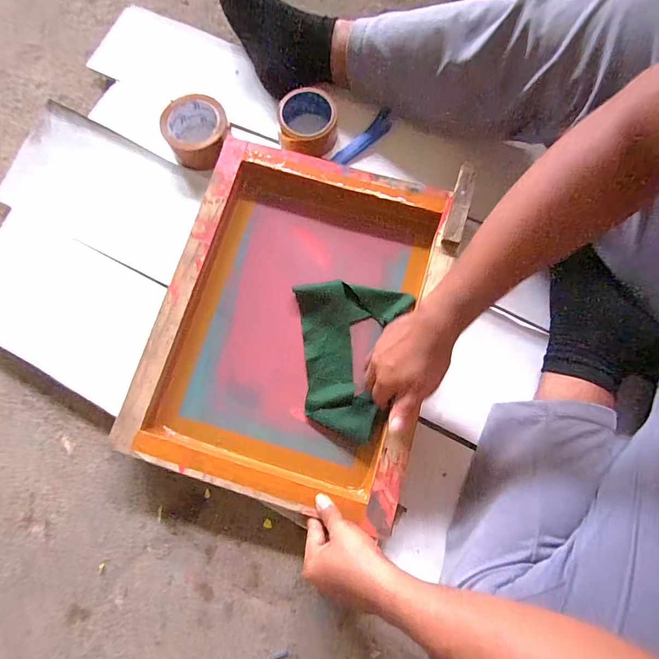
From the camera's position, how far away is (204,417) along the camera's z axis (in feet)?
1.681

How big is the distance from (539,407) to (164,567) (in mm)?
538

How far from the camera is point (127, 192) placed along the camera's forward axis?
23.59 inches

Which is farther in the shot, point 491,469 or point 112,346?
point 112,346

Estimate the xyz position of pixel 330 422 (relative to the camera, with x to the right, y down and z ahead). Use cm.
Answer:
(0.1, 12.7, 52.1)

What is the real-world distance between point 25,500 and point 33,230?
0.397 meters

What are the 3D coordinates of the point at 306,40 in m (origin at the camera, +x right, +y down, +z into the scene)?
(-0.033, -0.424, 0.559)

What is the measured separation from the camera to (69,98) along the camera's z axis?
0.654 metres

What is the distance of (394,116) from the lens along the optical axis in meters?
0.598

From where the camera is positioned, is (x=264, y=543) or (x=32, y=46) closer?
(x=264, y=543)

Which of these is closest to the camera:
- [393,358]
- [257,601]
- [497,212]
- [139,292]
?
[497,212]

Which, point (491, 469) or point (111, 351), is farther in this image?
point (111, 351)

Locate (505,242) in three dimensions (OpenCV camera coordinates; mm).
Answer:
(179, -88, 387)

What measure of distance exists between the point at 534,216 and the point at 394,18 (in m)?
0.369

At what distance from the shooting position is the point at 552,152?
34.3cm

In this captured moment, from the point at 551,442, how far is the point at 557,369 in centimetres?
9.3

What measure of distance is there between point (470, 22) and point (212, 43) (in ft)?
1.386

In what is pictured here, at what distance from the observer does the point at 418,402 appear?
0.428 meters

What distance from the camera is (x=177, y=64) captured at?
0.634m

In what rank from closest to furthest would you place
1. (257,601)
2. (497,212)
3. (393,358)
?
(497,212), (393,358), (257,601)

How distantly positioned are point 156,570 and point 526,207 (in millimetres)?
630

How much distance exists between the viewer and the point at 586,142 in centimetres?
32.4

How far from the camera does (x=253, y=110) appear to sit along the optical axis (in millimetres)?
613
